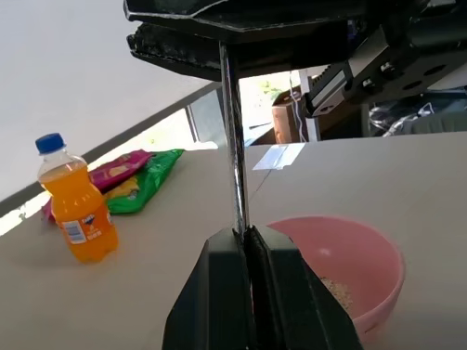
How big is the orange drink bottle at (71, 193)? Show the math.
True span ≈ 16.2 cm
Opposite edges: (43, 137), (103, 257)
Span in the image = √((103 − 43)² + (257 − 137)²) = 134 px
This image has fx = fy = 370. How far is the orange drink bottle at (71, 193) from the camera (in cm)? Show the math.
Depth = focal length × true span / span in the image = 370 × 16.2 / 134 = 44.7 cm
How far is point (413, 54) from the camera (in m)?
0.089
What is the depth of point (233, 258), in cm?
7.5
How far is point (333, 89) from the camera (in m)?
0.130
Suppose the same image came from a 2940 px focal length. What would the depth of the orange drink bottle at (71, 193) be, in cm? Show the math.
Depth = focal length × true span / span in the image = 2940 × 16.2 / 134 = 355.4 cm
